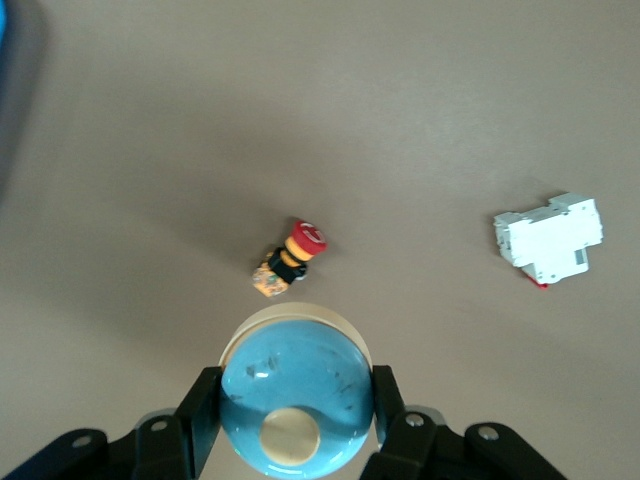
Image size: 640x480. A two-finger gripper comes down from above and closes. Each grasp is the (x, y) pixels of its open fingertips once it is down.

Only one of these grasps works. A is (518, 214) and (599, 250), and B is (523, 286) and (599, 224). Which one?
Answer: B

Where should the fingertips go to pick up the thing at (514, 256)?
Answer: [[502, 207], [521, 289]]

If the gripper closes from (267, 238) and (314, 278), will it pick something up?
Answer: Yes

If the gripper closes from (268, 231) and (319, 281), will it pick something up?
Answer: Yes

